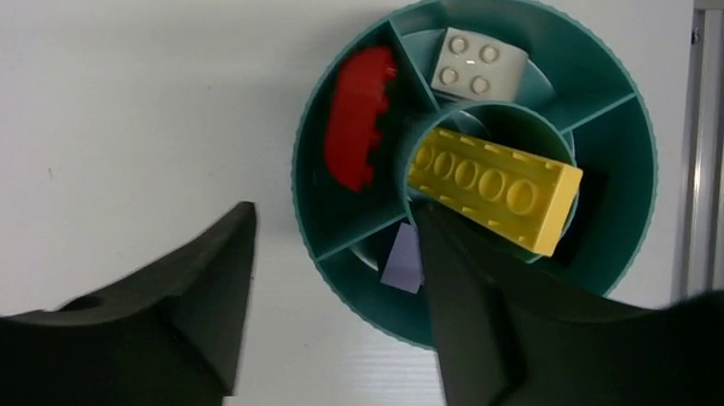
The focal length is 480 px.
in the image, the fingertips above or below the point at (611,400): above
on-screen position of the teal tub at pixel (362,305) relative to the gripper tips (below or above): below
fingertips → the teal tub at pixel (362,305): 7.9 cm
